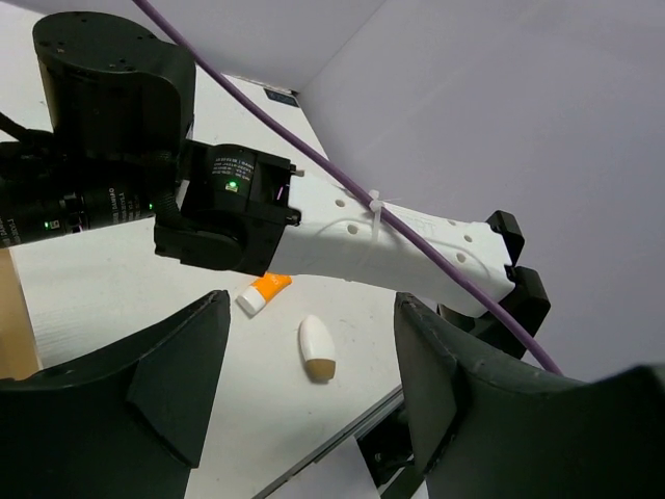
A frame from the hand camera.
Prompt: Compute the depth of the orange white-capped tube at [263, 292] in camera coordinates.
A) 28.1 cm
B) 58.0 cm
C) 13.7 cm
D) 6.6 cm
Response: B) 58.0 cm

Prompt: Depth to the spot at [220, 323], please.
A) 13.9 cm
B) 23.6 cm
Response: A) 13.9 cm

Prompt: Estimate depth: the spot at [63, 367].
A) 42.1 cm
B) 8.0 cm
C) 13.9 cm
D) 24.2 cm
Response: B) 8.0 cm

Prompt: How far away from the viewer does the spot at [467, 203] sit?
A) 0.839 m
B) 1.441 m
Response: A) 0.839 m

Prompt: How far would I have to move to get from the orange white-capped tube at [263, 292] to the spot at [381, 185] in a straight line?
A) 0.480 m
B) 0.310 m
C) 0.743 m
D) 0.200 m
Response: A) 0.480 m

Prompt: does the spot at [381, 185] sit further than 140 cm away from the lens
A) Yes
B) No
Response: B) No

